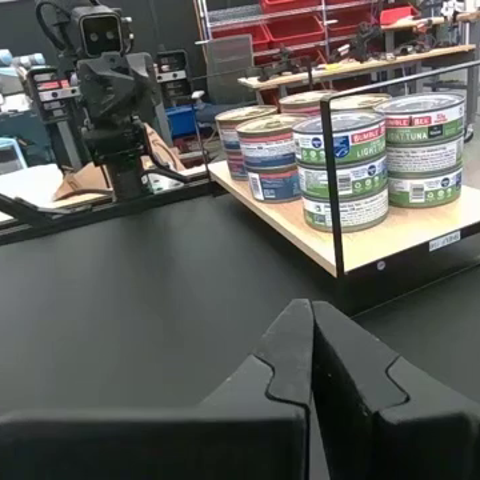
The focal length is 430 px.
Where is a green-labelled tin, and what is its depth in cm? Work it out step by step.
Position in the image: (427, 192)
Edge pixels: (390, 195), (460, 184)
Size in the image = sqrt((460 - 390)**2 + (195 - 184)**2) = 71 px
Physical size ~ 6.8 cm
Depth = focal length * physical size / size in the image = 430 * 6.8 / 71 = 41.2 cm
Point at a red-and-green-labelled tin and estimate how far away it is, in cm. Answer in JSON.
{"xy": [424, 115], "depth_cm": 38.2}
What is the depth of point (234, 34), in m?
3.66
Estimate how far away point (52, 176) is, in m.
2.26
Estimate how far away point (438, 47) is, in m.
3.35
